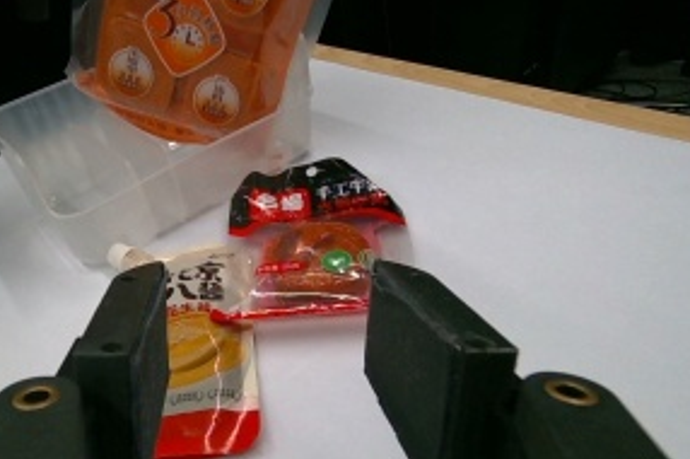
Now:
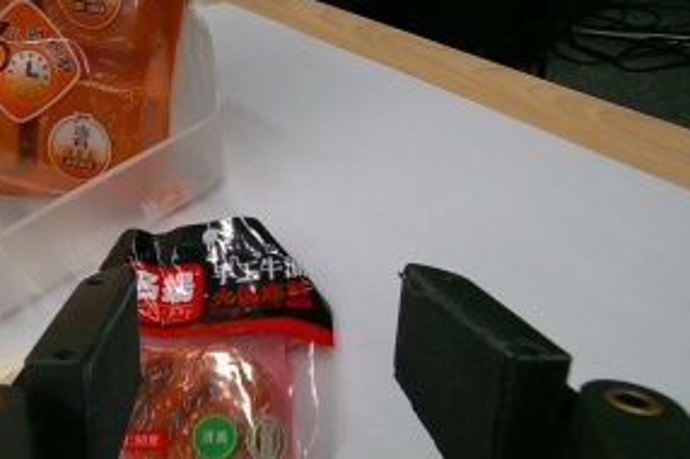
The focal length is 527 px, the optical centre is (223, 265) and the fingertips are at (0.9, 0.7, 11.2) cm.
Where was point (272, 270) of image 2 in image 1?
[358, 187]
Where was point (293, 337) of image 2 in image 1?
[376, 222]
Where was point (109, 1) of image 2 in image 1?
out of view
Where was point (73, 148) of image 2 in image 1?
[211, 100]
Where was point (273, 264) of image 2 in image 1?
[359, 183]
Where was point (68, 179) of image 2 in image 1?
[205, 123]
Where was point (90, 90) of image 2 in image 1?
[230, 60]
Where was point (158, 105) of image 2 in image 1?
[275, 75]
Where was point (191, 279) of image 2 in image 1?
[301, 197]
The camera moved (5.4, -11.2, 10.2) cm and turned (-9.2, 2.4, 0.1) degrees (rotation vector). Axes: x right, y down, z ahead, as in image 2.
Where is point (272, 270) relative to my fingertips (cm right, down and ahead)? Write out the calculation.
Same point in image 1: (358, 187)
Lens distortion: small
Without the rotation = (358, 187) rotated by (9.2, -2.4, -0.1) degrees = (339, 99)
Parallax in y = 99 - 270 = -171 px
Pixels from centre = 99 - 265 = -166 px
Depth = (focal length * move down - pixels from centre * move ahead) / parallax = (527 * (-11.2) - (-166) * 10.2) / (-171) = (-5902.4 - (-1693.2)) / (-171) = -4209.2 / (-171) = 24.6 cm
Right of the camera = (x - centre x) * depth / focal length = (272 - 223) * 24.6 / 527 = 2.3 cm
Down from the camera = (y - centre y) * depth / focal length = (270 - 265) * 24.6 / 527 = 0.2 cm
From the fingertips = (right, down, depth) - fingertips = (2.3, 0.2, 24.6) - (0.9, 0.7, 11.2) = (1.4, -0.5, 13.4) cm
Would the fingertips close on that exact spot? no
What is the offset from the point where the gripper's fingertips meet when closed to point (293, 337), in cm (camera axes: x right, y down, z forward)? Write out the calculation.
Same point in image 1: (376, 222)
Lens distortion: small
Without the rotation = (376, 222) rotated by (9.2, -2.4, -0.1) degrees = (356, 136)
Parallax in y = 136 - 337 = -201 px
Pixels from centre = 136 - 265 = -129 px
Depth = (focal length * move down - pixels from centre * move ahead) / parallax = (527 * (-11.2) - (-129) * 10.2) / (-201) = (-5902.4 - (-1315.8)) / (-201) = -4586.6 / (-201) = 22.8 cm
Right of the camera = (x - centre x) * depth / focal length = (293 - 223) * 22.8 / 527 = 3.0 cm
Down from the camera = (y - centre y) * depth / focal length = (337 - 265) * 22.8 / 527 = 3.1 cm
From the fingertips = (right, down, depth) - fingertips = (3.0, 3.1, 22.8) - (0.9, 0.7, 11.2) = (2.1, 2.4, 11.6) cm
Would the fingertips close on that exact spot? no
